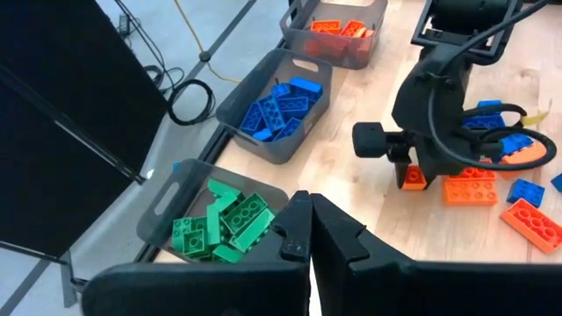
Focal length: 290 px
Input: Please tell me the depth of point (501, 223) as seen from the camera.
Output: 39.3 centimeters
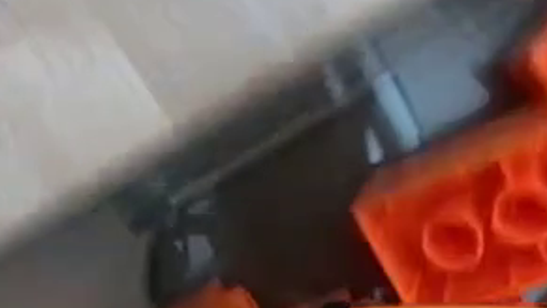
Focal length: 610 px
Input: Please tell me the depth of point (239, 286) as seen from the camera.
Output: 15.8 centimeters
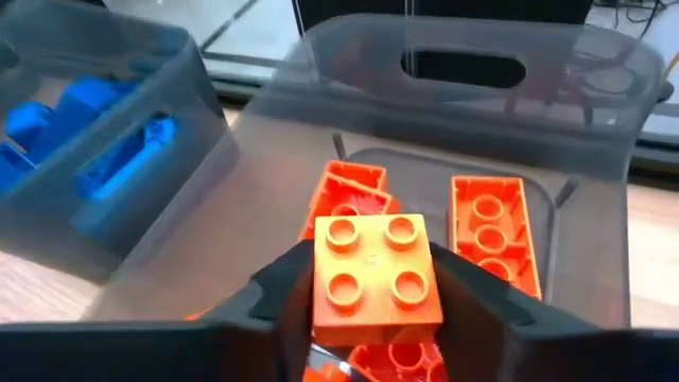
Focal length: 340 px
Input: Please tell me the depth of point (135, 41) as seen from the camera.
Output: 23.5 centimeters
